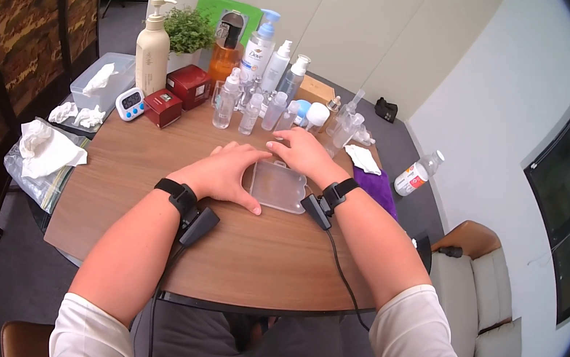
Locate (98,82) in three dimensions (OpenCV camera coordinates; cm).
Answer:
(-39.7, -21.0, 32.4)

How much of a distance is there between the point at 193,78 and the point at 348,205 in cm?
47.0

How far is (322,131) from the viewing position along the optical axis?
61.9 cm

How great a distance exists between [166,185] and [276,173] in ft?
0.747

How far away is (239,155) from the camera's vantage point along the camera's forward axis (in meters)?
0.364

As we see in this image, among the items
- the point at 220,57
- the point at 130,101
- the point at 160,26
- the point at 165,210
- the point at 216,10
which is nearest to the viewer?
the point at 165,210

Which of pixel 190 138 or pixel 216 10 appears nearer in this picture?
pixel 190 138

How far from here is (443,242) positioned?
3.324ft

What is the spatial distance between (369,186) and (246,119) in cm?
35.7

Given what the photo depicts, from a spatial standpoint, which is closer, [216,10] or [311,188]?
[311,188]

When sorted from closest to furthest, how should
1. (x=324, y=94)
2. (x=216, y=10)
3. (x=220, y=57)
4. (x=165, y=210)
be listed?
(x=165, y=210)
(x=220, y=57)
(x=324, y=94)
(x=216, y=10)

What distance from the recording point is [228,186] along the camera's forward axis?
1.098 ft

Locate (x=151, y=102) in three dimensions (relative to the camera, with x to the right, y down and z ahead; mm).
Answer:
(-267, -154, 376)

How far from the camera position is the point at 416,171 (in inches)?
23.31

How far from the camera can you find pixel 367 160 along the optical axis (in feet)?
1.989

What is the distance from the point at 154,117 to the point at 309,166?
0.340 meters

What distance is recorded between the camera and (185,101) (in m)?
0.435

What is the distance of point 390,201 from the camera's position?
0.574 meters

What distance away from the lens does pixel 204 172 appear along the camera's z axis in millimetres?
311

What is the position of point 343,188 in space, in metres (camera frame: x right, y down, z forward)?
(0.097, 0.016, 0.360)

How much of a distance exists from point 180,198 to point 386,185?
54.7cm

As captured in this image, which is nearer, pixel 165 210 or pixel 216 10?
pixel 165 210

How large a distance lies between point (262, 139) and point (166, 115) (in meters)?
0.222
